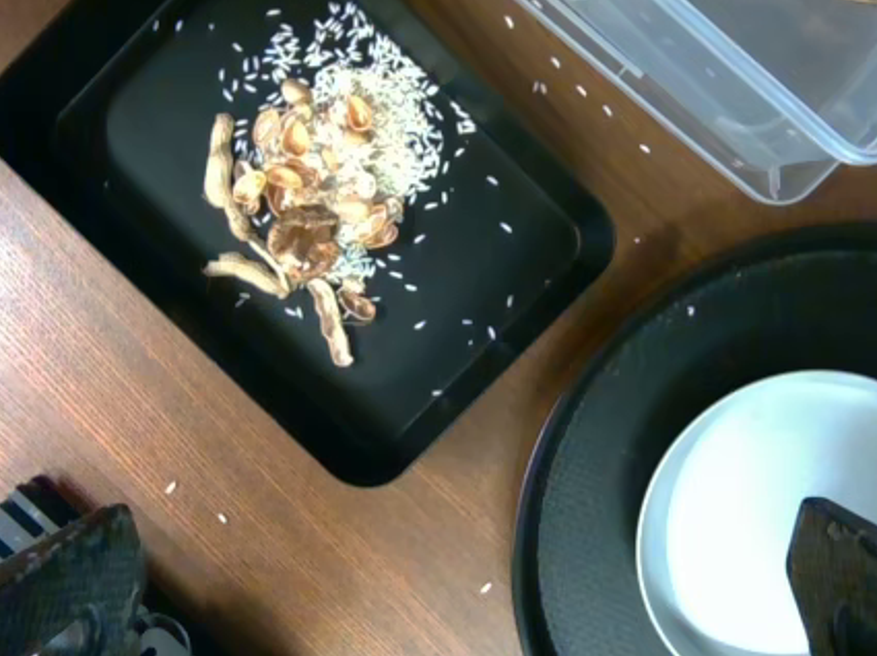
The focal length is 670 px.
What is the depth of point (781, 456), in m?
0.371
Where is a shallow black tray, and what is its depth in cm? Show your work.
Location: (106, 102)
Edges: (166, 311), (432, 38)
Apparent size = √((432 - 166)² + (311 - 38)²) = 381 px
True size ≈ 20.0 cm
Depth = focal length · true size / apparent size = 670 · 20.0 / 381 = 35.2 cm
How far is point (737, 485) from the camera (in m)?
0.371
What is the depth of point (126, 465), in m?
0.367
